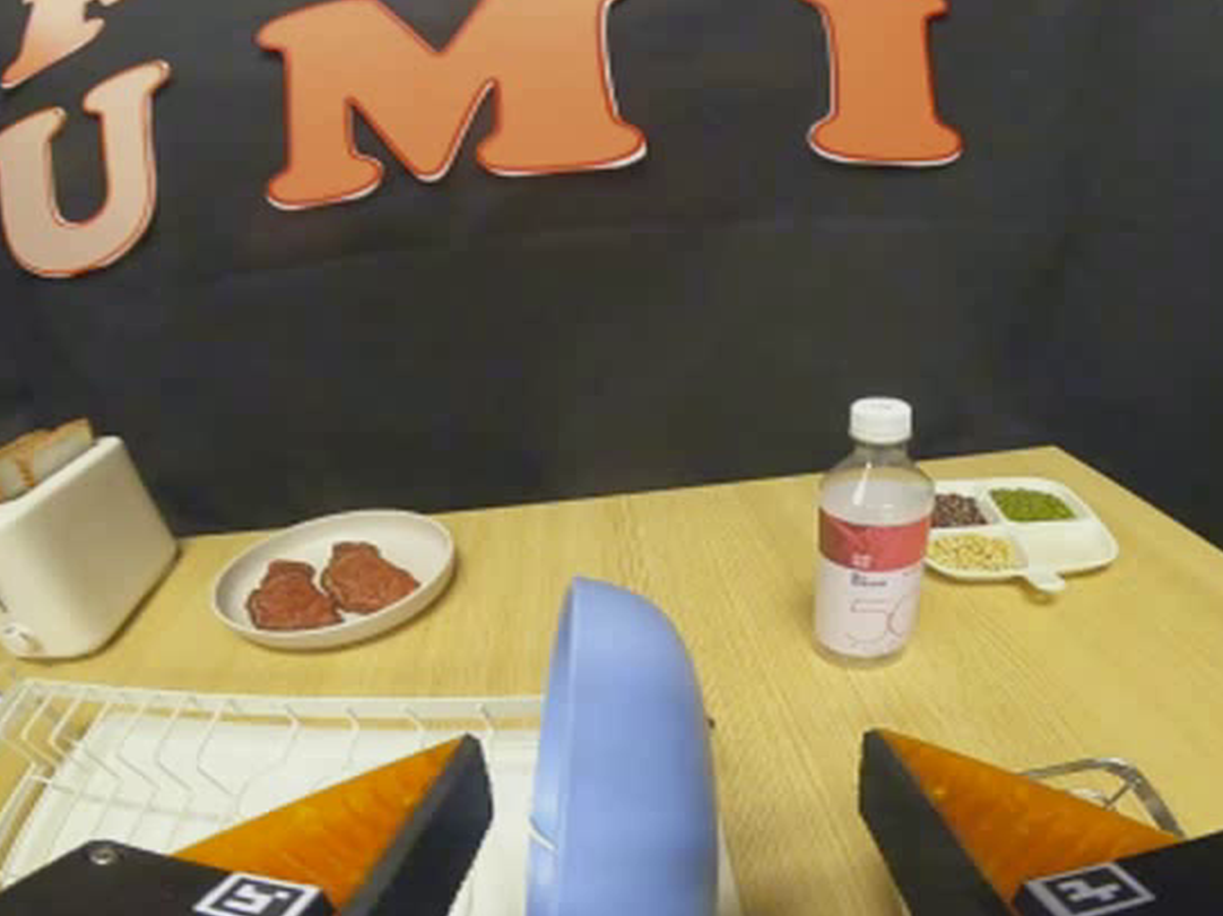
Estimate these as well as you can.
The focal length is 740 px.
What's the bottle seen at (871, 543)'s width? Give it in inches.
2.3 in

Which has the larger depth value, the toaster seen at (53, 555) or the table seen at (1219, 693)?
The toaster

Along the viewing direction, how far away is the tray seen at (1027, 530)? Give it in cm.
49.7 cm

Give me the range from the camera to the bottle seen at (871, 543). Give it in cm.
36.4 cm

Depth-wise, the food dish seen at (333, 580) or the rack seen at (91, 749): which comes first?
The rack

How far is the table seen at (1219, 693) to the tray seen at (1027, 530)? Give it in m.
0.210 m

